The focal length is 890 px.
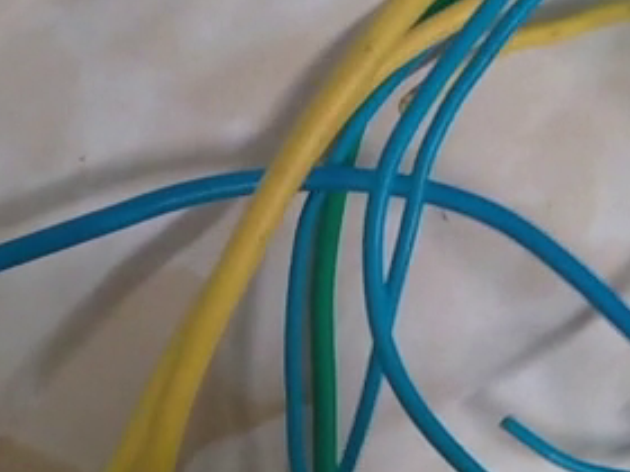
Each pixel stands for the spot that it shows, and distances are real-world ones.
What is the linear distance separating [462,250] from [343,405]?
26mm

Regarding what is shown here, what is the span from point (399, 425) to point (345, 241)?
0.025 m

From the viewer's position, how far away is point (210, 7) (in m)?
0.115

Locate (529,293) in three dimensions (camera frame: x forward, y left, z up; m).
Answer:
(0.120, -0.028, -0.008)

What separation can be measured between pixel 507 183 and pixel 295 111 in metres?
0.030

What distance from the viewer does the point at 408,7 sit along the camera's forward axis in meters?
0.100

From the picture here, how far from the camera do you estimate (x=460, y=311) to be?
0.387ft

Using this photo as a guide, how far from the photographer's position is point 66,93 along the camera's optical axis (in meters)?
0.110

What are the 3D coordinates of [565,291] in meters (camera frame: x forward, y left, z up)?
(0.121, -0.033, -0.007)

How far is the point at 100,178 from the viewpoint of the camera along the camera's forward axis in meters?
0.110

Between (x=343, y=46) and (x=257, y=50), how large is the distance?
11 millimetres

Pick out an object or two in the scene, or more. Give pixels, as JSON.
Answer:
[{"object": "green strand", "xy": [325, 401]}]

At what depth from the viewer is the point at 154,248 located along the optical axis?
0.362ft

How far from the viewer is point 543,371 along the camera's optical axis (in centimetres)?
11.9

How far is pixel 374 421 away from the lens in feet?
0.374
